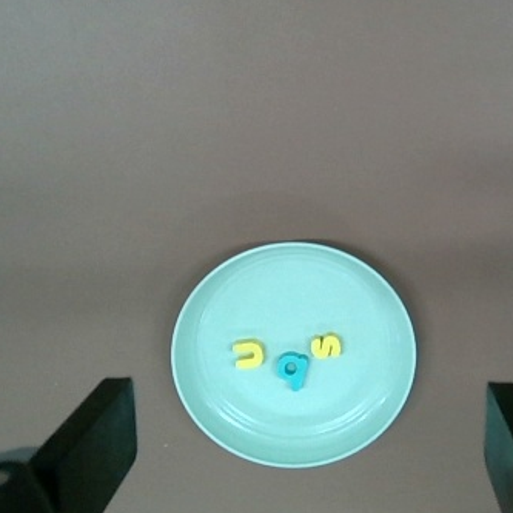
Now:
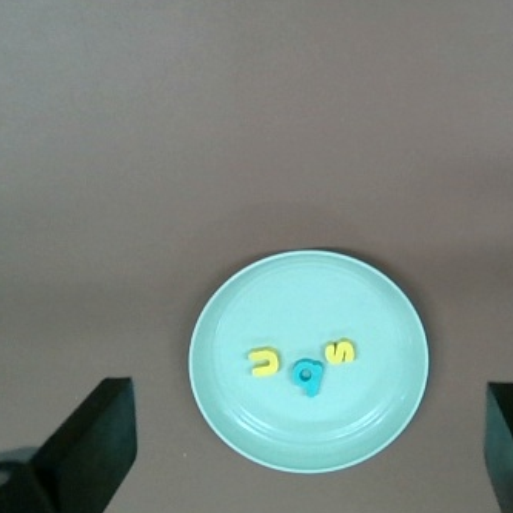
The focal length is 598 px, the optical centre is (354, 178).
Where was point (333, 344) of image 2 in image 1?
[319, 338]
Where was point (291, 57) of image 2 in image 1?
[284, 43]
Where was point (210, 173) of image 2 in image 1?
[197, 160]
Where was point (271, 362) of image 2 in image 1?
[256, 355]
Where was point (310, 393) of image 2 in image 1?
[294, 387]
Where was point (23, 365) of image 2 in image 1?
[2, 351]
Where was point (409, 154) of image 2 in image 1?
[402, 146]
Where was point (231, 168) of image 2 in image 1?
[220, 155]
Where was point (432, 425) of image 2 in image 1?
[418, 423]
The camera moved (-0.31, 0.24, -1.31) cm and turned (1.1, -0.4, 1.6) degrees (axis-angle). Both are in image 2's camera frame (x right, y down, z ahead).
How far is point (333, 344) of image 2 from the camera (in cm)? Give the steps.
Match in image 1: (319, 338)
Lens distortion: small
Without the rotation = (319, 338) rotated by (-1.1, 0.4, -1.6) degrees = (328, 351)
Shift in y = 351 - 344 = 7 px, too small to triangulate
Estimated depth ≈ 50.8 cm
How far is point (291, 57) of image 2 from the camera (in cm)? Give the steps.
Match in image 1: (284, 43)
Lens distortion: small
Without the rotation = (284, 43) rotated by (-1.1, 0.4, -1.6) degrees = (285, 57)
Shift in x = 285 - 291 = -6 px, too small to triangulate
Estimated depth ≈ 47.4 cm
